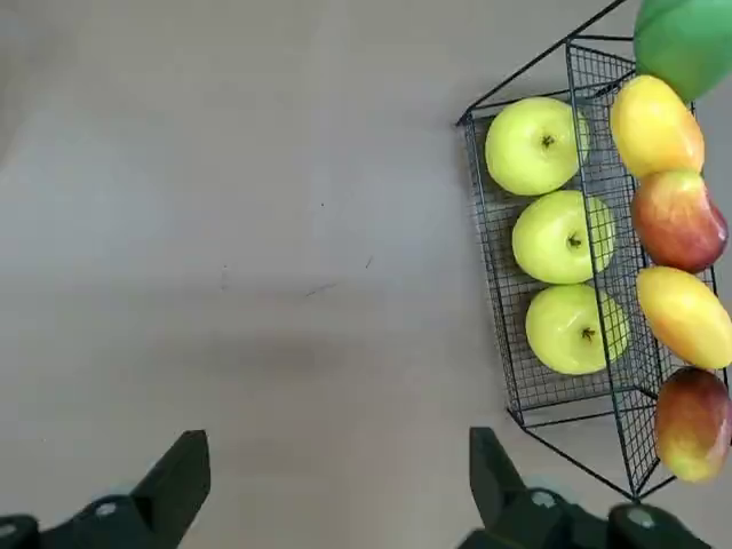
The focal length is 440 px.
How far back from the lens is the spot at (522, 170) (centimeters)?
about 48.3 centimeters
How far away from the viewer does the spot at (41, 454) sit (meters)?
about 0.613 meters
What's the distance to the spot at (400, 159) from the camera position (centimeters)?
about 57.7 centimeters
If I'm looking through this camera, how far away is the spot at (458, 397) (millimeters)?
about 600 millimeters
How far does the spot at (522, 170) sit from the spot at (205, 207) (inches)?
about 15.7 inches
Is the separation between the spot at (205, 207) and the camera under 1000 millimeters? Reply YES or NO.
YES
